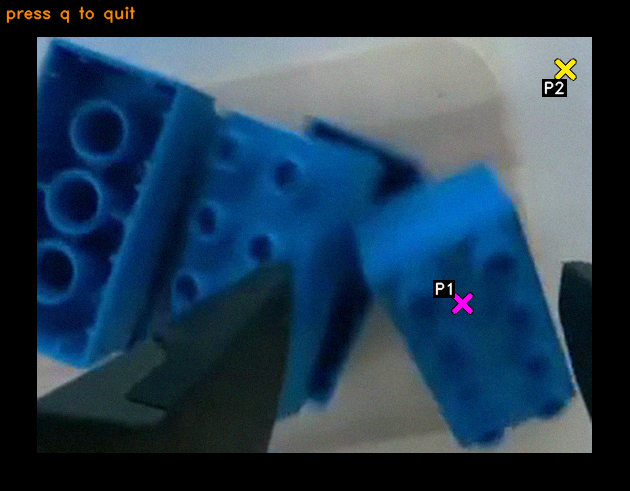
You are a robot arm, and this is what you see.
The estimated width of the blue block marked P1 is 29 millimeters.
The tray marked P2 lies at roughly 168 millimeters from the camera.
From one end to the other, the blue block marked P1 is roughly 53 millimeters.
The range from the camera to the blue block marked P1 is 116 millimeters.
